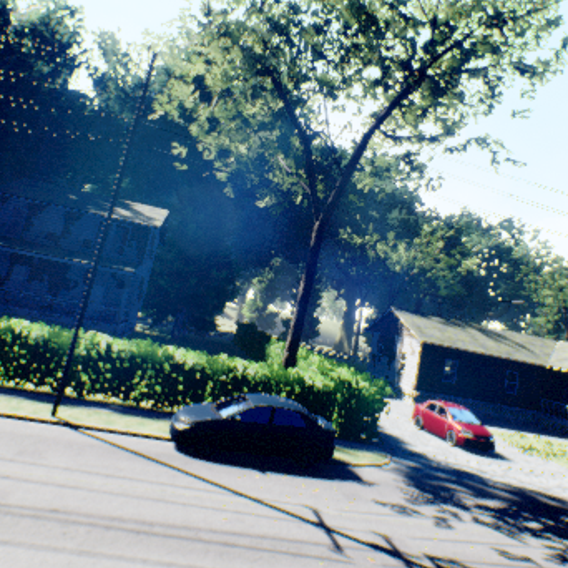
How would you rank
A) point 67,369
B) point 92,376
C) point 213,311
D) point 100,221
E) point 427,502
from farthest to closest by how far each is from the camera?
point 213,311 → point 100,221 → point 92,376 → point 67,369 → point 427,502

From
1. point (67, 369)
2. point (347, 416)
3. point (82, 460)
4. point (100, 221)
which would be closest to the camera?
point (82, 460)

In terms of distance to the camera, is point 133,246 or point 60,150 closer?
point 133,246

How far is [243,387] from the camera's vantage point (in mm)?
20816

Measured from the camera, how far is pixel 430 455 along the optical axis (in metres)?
22.1

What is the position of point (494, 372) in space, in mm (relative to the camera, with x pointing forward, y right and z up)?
(39920, 15588, -6284)

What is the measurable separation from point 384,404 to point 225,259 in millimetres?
37307

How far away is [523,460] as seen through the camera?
82.2 ft

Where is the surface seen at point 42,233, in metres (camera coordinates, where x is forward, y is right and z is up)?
(37.89, -16.74, 3.80)

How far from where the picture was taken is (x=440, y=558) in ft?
38.7

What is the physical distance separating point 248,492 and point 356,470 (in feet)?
16.7

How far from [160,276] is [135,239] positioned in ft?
63.5

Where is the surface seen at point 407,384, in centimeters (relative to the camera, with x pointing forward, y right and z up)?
(3989, 912, -701)

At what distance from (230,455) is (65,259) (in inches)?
844

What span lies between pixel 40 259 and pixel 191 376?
73.6 ft

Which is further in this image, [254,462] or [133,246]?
[133,246]

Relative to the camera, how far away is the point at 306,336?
8010cm

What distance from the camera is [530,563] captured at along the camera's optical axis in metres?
12.5

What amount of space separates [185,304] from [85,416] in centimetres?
3829

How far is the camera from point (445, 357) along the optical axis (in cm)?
3927

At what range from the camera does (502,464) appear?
76.4ft

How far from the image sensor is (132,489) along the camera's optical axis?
12445mm
